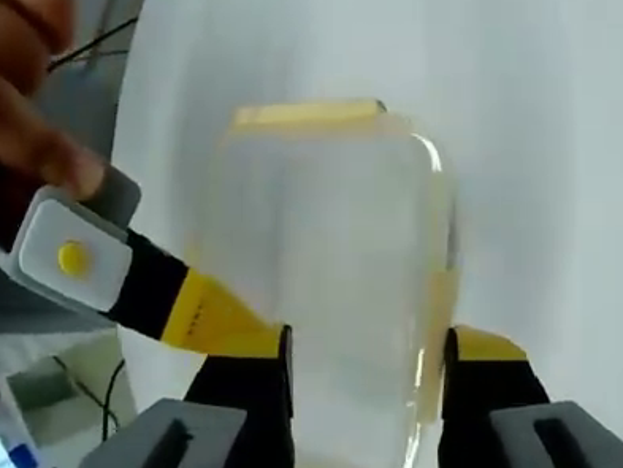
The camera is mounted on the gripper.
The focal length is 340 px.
(1) closer one? the spot at (232, 124) / the spot at (113, 283)
Answer in a sentence.
Solution: The spot at (113, 283) is nearer the lens.
(2) How far is the spot at (554, 124) from me, looking through this camera? Answer in a sentence.
Solution: Its depth is about 14.1 cm.
(3) What distance separates the spot at (451, 2) from the camera? Tell me briefly.
Solution: Roughly 15.5 cm from the viewpoint.
(4) What's the camera's distance to the spot at (479, 122)? Tell me briefly.
Solution: Somewhere near 15.9 cm.
